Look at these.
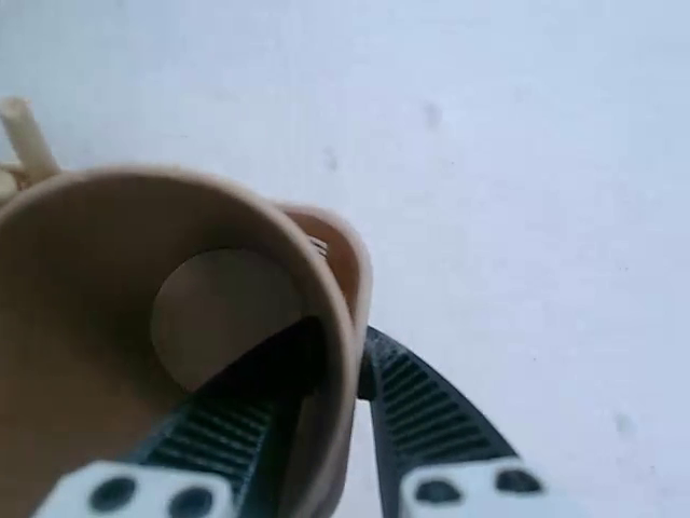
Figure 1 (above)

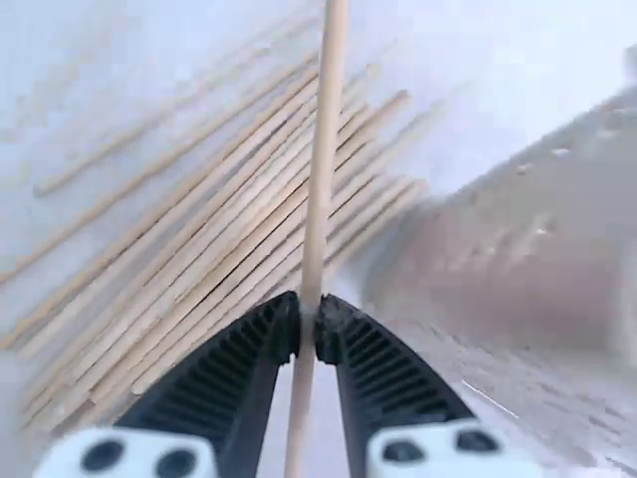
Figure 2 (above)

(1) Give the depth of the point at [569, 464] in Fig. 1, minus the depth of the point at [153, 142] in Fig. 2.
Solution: 7.9 cm
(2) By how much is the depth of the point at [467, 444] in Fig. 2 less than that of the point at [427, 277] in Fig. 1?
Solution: 21.9 cm
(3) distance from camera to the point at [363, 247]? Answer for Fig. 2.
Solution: 21.3 cm
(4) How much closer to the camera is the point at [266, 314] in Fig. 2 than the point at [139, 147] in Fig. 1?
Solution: 16.1 cm
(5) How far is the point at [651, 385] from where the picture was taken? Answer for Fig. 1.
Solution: 30.0 cm
